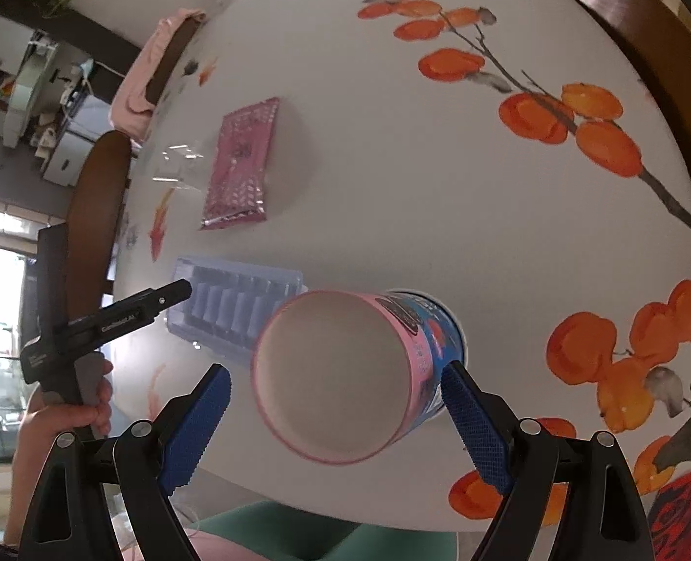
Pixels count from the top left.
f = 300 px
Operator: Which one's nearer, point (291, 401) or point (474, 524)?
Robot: point (291, 401)
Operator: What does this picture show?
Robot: A gripper reaches over a pale table painted with orange fruit, where a cup, a clear plastic tray and a pink packet lie, while a hand holds another black device at the left.
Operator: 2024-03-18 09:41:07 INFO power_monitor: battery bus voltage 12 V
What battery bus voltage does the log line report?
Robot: The log line reports a battery bus voltage of 12 V.
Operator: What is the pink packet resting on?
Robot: The table
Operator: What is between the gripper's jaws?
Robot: A pink and blue cup
